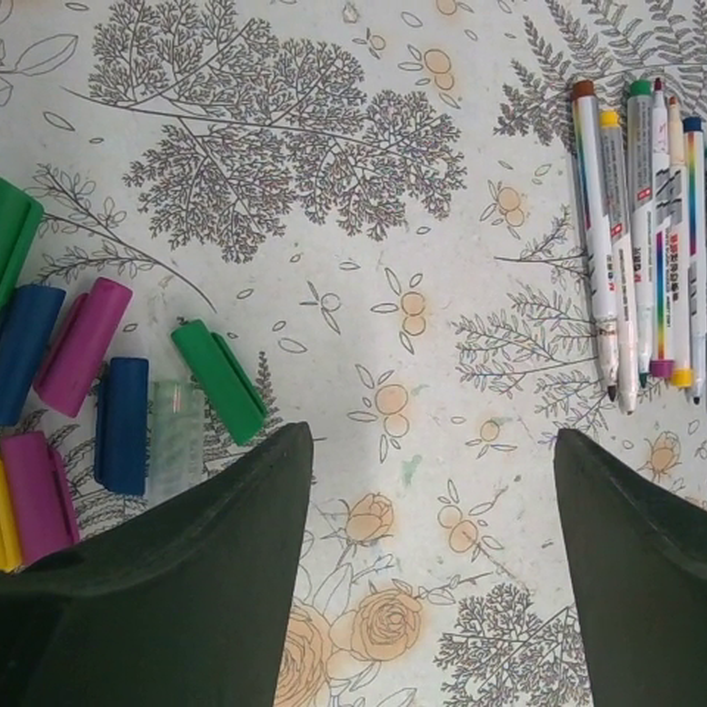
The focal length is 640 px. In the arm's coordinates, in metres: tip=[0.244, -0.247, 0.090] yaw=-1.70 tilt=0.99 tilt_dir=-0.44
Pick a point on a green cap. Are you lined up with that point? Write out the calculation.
Green cap: at (12, 212)
Going straight down, the gripper lands at: (339, 424)
Offset right in the image: about -0.099 m
Offset up in the image: about 0.062 m
Image right, in the arm's axes = (cos(yaw), sin(yaw)) = (cos(-1.70), sin(-1.70)) = (-0.129, -0.992)
Image up, in the arm's axes = (-sin(yaw), cos(yaw)) = (0.992, -0.129)
Move = offset right * image right + offset up * image up = -0.099 * (-0.129, -0.992) + 0.062 * (0.992, -0.129) = (0.074, 0.090) m
Goal = tip + move = (0.244, -0.247) + (0.074, 0.090) = (0.318, -0.157) m
Distance to move = sqrt(0.074^2 + 0.090^2) = 0.117 m
Lined up (within 0.02 m)? 0.117 >= 0.02, so no
